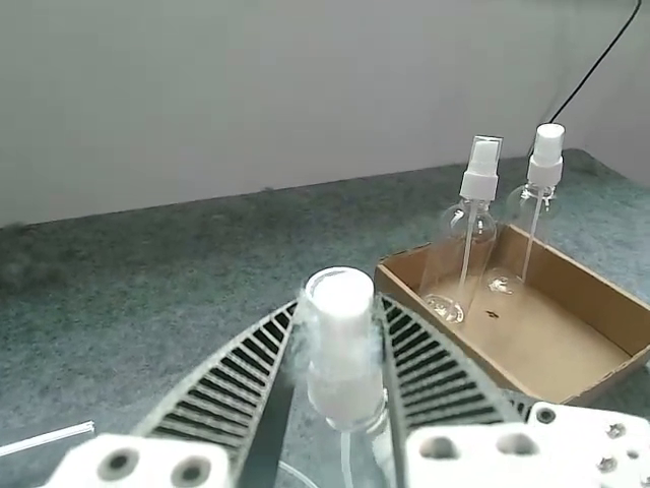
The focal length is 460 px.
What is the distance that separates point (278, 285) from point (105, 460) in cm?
30.1

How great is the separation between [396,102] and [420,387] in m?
0.48

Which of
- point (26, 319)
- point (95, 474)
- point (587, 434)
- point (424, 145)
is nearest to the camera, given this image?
point (95, 474)

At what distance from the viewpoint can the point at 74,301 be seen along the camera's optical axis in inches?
13.30

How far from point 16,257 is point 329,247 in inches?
10.14

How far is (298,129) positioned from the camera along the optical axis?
494 millimetres

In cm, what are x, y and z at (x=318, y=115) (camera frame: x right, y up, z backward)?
(-0.7, 13.9, -49.5)

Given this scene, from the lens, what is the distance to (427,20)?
0.48 metres

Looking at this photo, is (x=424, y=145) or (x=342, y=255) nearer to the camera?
(x=342, y=255)

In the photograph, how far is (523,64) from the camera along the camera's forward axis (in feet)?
1.88

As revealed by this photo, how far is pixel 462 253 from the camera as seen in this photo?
0.33 m

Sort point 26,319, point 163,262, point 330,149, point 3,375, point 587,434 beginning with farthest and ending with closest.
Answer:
point 330,149 > point 163,262 > point 26,319 > point 3,375 > point 587,434

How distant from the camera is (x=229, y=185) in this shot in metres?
0.50

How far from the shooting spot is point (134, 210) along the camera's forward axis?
438 millimetres

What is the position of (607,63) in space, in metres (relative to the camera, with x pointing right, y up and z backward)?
(0.389, 0.248, -0.631)

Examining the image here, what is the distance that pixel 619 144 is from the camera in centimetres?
75.2

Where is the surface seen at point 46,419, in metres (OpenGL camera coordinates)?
(-0.159, -0.100, -0.262)

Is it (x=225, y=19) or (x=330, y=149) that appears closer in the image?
(x=225, y=19)

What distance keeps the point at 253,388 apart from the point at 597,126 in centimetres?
77.2

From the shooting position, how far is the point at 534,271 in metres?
0.41

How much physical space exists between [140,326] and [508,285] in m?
0.30

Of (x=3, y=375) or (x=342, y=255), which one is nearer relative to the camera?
(x=3, y=375)

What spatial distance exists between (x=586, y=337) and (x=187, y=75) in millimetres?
403
